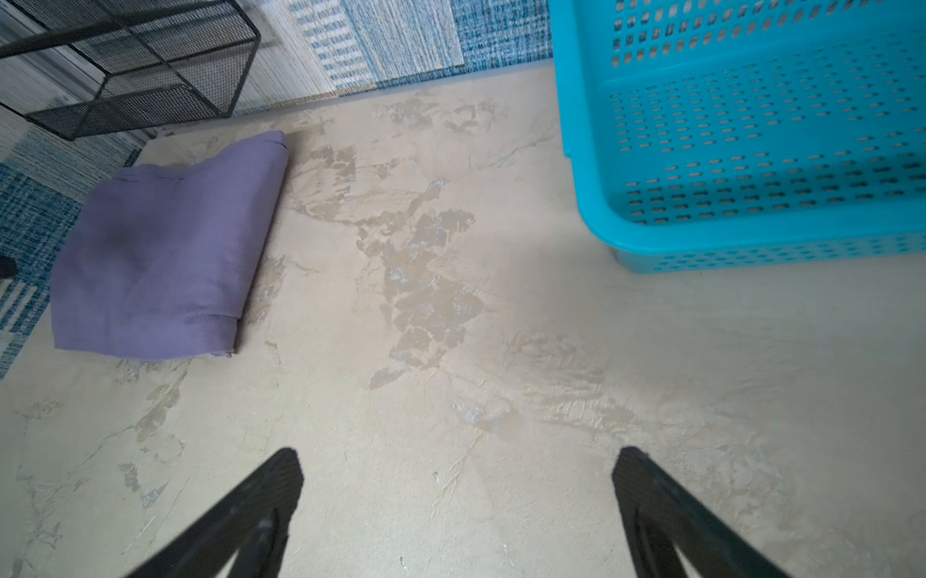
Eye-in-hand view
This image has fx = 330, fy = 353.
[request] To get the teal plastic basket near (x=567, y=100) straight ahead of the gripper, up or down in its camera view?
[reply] Up, in the image.
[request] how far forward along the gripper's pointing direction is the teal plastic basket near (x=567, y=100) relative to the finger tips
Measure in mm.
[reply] 158 millimeters in the pointing direction.
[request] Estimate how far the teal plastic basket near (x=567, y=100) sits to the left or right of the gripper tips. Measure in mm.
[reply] 64 millimeters to the right.
